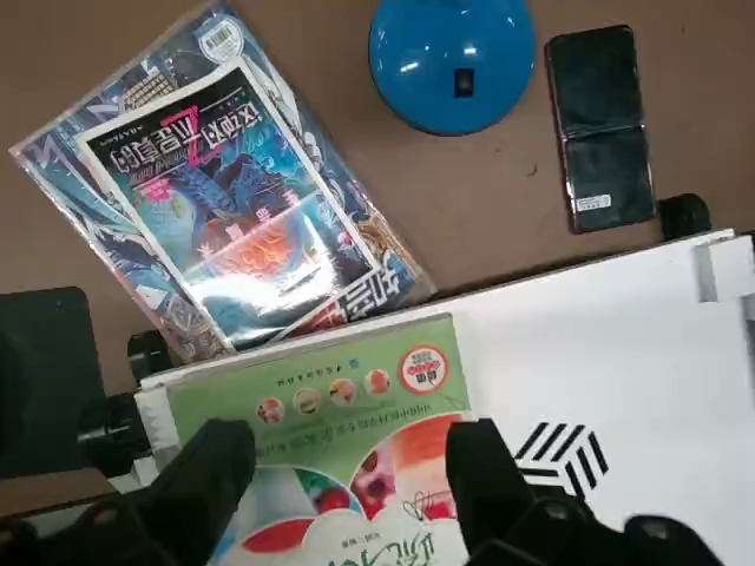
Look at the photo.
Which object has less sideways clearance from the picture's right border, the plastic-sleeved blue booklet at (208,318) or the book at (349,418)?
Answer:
the book
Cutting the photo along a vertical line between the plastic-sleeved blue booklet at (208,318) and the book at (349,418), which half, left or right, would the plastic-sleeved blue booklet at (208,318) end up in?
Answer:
left
